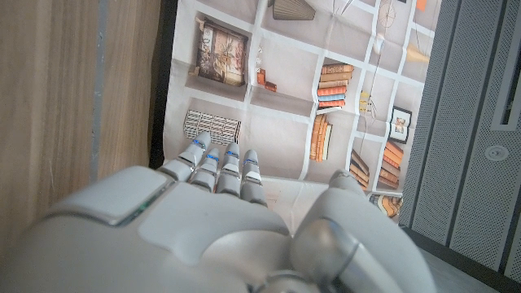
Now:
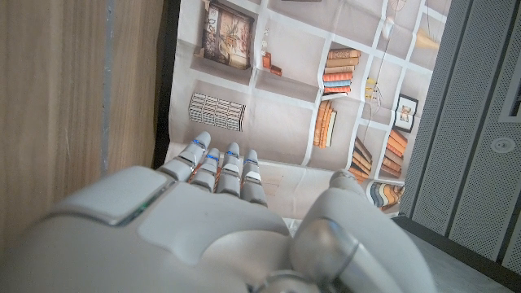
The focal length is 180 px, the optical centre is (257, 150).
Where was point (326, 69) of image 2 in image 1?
[320, 84]
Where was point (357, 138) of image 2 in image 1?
[354, 151]
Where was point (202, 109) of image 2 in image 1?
[197, 126]
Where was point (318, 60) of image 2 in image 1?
[312, 75]
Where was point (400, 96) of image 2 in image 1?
[394, 108]
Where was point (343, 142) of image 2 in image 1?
[340, 155]
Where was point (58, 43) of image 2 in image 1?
[43, 74]
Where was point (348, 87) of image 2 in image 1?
[343, 101]
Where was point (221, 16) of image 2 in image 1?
[216, 36]
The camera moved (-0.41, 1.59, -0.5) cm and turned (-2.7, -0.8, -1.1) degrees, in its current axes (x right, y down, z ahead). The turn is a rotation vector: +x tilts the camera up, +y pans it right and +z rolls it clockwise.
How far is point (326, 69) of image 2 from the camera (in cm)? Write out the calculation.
Same point in image 1: (320, 84)
Lens distortion: small, but non-square pixels can throw off triangulation
Depth ≈ 52.7 cm
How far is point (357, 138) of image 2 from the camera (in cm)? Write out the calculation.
Same point in image 1: (354, 151)
Lens distortion: small
Corrected for the turn = (354, 151) rotated by (2.7, 0.8, 1.1) degrees = (357, 144)
Disparity in y = 144 - 138 = 6 px, too small to triangulate
Depth ≈ 58.4 cm
